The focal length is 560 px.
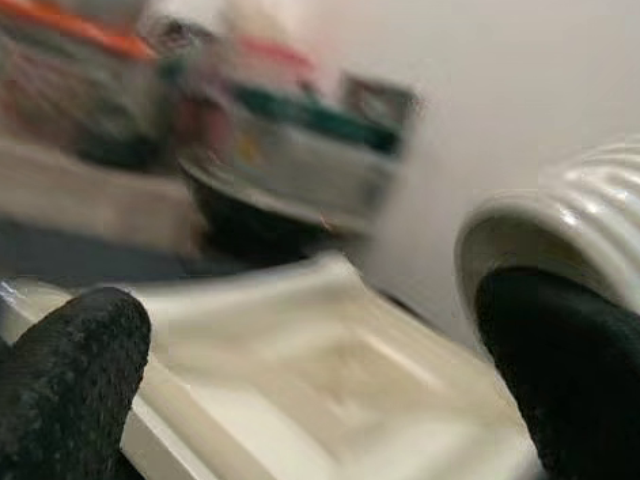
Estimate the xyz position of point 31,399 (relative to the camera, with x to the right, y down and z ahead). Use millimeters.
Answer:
(-33, 18, 61)

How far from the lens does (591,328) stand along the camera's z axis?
0.254 ft

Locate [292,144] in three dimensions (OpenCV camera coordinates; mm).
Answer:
(-45, -154, 909)

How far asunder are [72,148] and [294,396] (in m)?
0.747

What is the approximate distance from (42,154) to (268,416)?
76.7cm

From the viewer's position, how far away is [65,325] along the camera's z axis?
7.5cm

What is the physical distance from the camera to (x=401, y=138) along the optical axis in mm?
974

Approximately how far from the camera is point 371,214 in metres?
1.033

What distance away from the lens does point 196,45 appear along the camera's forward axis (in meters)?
1.076

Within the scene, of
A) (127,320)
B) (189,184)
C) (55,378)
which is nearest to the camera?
(55,378)

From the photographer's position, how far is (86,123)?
1004mm

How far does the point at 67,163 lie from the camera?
1.013 meters

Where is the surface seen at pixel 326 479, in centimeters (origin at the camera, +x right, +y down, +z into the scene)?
(0.5, 17.6, 40.3)

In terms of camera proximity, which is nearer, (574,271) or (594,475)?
(594,475)

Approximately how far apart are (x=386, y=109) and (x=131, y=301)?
3.060 ft

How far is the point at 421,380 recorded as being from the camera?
2.060 ft

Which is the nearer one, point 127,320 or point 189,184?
point 127,320

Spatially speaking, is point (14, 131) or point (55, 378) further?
point (14, 131)

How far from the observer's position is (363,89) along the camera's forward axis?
1.033 metres

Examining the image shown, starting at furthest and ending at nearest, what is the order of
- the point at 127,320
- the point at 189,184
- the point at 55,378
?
1. the point at 189,184
2. the point at 127,320
3. the point at 55,378

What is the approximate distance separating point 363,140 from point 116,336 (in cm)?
90.8

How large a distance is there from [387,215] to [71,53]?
63.3cm

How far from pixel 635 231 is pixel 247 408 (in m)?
0.409
